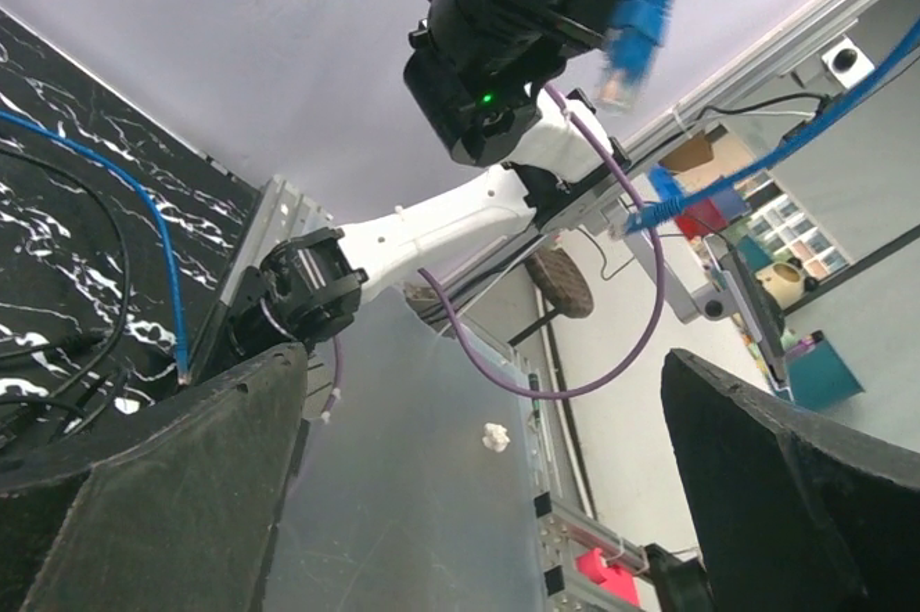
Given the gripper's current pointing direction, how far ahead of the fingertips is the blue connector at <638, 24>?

7.3 centimeters

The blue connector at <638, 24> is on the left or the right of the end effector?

right

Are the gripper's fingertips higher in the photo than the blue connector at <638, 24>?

no

